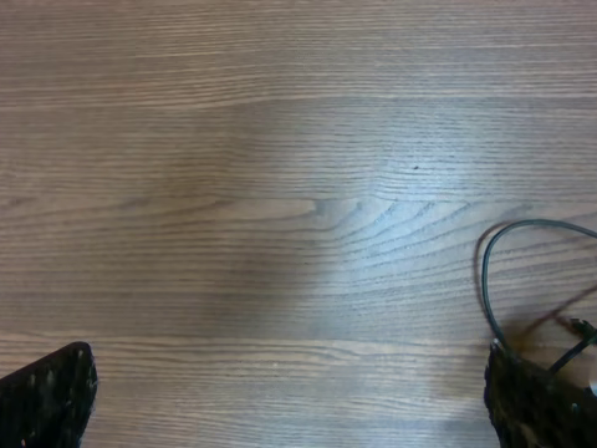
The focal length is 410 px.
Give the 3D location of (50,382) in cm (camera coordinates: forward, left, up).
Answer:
(7.7, 4.8, -3.1)

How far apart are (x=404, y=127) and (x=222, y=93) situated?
0.161 meters

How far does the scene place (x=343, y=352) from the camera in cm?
35.6

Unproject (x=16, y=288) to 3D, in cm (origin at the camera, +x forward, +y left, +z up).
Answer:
(36.1, 25.5, -5.8)

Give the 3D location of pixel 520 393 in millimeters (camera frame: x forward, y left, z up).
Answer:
(83, -46, -35)

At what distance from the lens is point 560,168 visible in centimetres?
34.6

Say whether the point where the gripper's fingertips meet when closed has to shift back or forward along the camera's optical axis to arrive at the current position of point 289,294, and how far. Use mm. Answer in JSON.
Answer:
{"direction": "forward", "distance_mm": 260}

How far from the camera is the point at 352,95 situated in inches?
13.69

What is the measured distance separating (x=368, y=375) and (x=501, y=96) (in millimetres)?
267

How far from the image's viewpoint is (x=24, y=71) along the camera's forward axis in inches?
13.93

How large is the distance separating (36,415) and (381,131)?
32.1 centimetres

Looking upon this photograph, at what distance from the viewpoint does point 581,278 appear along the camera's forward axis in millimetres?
349

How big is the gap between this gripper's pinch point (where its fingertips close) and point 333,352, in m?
0.275

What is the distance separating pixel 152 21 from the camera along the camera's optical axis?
1.147ft

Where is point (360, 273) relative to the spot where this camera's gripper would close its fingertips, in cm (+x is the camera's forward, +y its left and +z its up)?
(25.8, -5.5, -0.9)

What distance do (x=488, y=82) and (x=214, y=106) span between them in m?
0.236

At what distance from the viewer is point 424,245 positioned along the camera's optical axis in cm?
35.1

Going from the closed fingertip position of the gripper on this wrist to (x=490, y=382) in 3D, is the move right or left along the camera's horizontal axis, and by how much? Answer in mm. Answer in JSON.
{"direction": "right", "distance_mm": 47}

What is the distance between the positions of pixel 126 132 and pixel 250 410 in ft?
0.885

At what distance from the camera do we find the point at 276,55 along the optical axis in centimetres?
34.8

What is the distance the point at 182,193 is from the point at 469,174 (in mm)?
250

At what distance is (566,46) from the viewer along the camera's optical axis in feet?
1.122
